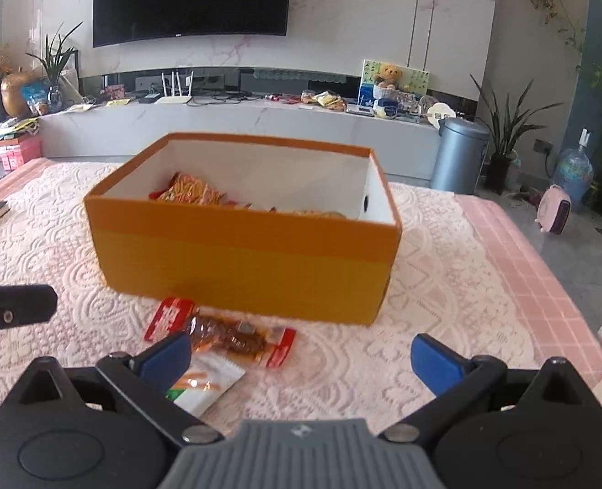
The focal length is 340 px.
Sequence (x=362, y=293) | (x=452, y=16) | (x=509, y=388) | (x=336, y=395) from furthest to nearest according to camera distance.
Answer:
(x=452, y=16) > (x=362, y=293) > (x=336, y=395) > (x=509, y=388)

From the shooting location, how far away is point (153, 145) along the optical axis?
40.6cm

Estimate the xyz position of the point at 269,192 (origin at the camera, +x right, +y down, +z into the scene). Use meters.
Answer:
(-0.044, -0.074, 0.483)

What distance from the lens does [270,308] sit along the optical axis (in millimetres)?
324

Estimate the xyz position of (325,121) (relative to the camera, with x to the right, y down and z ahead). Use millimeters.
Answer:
(122, -625, 1663)

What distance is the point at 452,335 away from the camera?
326 mm

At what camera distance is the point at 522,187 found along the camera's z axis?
186.1 centimetres

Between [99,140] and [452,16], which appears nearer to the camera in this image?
[452,16]

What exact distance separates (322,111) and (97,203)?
1.537 meters

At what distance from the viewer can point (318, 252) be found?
0.933ft

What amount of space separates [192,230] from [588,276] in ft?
5.512

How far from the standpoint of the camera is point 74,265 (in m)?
0.364

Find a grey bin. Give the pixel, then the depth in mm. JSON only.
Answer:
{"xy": [460, 155], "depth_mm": 1504}

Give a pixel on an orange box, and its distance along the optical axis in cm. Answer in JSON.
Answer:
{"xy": [239, 261], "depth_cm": 29.5}

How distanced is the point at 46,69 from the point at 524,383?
2526 millimetres

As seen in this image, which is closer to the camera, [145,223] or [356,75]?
[145,223]

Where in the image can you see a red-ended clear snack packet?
(225, 335)

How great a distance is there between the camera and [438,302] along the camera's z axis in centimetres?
36.9

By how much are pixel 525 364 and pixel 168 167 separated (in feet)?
1.699

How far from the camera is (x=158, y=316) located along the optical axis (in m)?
0.295
